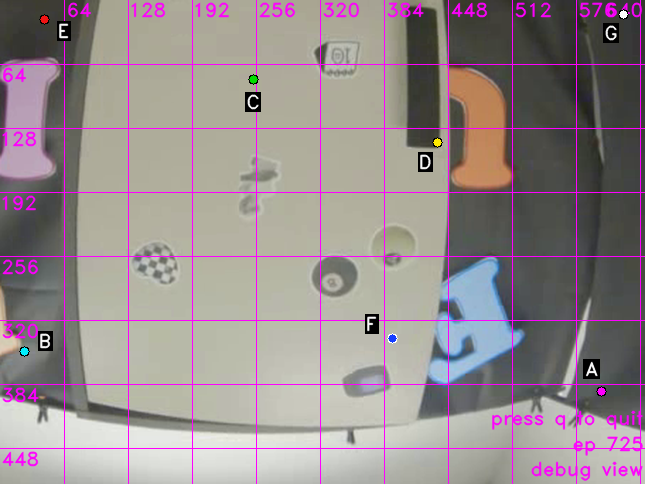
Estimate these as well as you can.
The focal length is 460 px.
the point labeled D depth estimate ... 17.5 in
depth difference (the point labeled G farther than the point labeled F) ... 14.3 in
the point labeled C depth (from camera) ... 16.4 in
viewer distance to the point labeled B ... 39.3 in
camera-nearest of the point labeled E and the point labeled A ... the point labeled E
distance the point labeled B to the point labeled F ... 38.9 in
